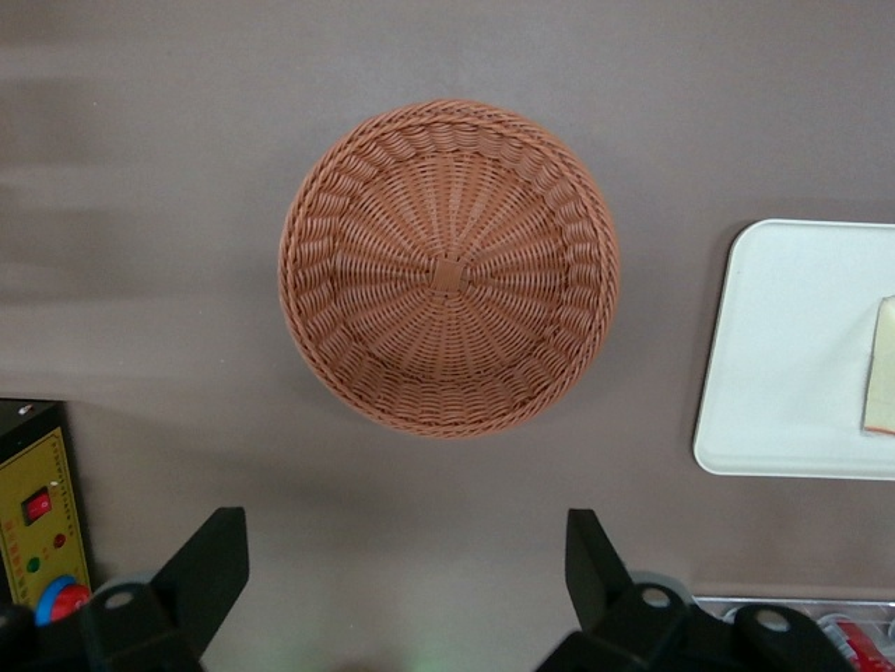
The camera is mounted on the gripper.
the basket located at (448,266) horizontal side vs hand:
right
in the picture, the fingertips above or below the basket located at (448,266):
below
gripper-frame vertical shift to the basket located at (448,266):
up: 7 centimetres
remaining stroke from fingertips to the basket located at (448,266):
35 centimetres
